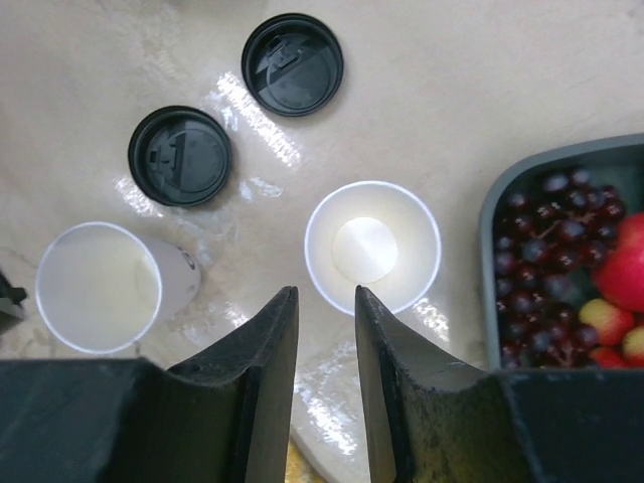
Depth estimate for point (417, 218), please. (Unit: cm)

I'd say 26.7 cm.

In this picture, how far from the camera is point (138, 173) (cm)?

Roughly 35.8 cm.

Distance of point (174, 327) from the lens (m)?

0.373 m from the camera.

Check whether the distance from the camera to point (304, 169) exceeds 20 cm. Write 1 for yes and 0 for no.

1

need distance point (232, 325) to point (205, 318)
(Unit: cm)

Roughly 2.7 cm in a straight line.

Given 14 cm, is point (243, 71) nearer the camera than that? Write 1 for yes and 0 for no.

0

